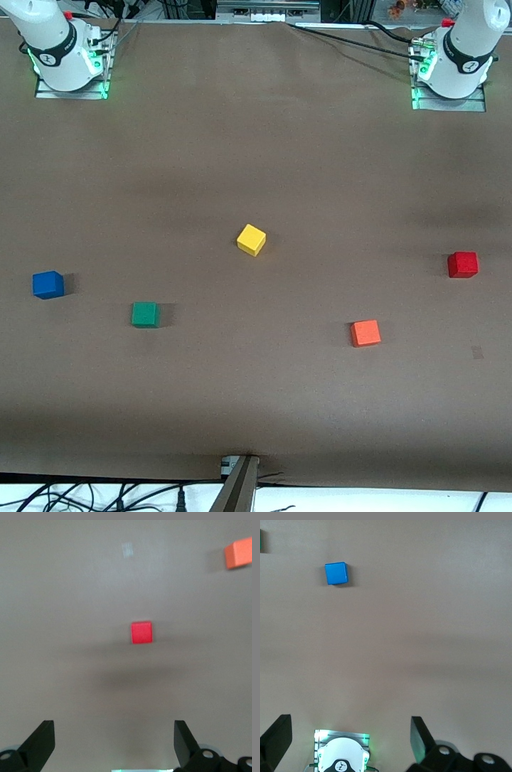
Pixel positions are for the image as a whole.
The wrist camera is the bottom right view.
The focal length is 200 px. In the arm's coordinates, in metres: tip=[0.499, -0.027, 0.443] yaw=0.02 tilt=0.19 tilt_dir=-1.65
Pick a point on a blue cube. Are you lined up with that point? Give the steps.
Blue cube: pixel (337, 574)
Spot straight below the gripper: (364, 621)
Offset right in the picture ≈ -0.066 m
Offset up in the picture ≈ 0.129 m
Picture right, in the arm's axes = (cos(yaw), sin(yaw)) = (cos(0.02), sin(0.02)) = (1.000, 0.020)
Picture up, in the arm's axes = (-sin(yaw), cos(yaw)) = (-0.020, 1.000)
Move = offset right * picture right + offset up * picture up = -0.066 * (1.000, 0.020) + 0.129 * (-0.020, 1.000) = (-0.069, 0.128) m
Goal = tip + move = (0.499, -0.027) + (-0.069, 0.128) = (0.430, 0.101) m
Length of the move = sqrt((-0.069)^2 + 0.128^2) = 0.145 m
Lined up (within 0.02 m)? 0.145 >= 0.02, so no
